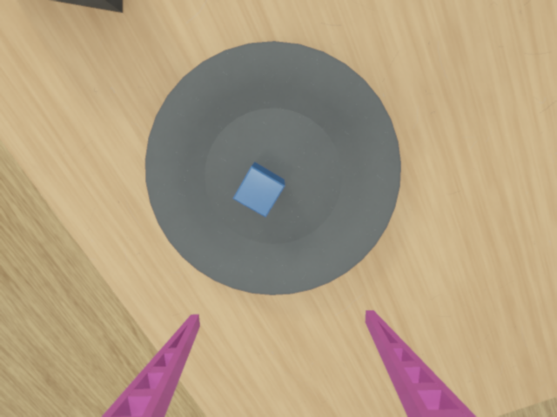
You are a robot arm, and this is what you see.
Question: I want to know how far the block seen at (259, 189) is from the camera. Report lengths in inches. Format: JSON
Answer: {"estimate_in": 9.8}

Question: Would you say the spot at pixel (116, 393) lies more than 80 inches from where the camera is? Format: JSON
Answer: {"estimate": false}

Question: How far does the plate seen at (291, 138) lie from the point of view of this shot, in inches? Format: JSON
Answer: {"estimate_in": 10.6}

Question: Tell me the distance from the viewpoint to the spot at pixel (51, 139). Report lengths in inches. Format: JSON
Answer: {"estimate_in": 10.8}

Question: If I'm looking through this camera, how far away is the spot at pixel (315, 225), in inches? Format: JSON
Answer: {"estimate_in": 11.5}

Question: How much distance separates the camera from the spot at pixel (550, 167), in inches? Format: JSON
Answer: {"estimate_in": 11.0}

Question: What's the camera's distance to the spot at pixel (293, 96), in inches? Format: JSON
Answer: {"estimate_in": 10.0}

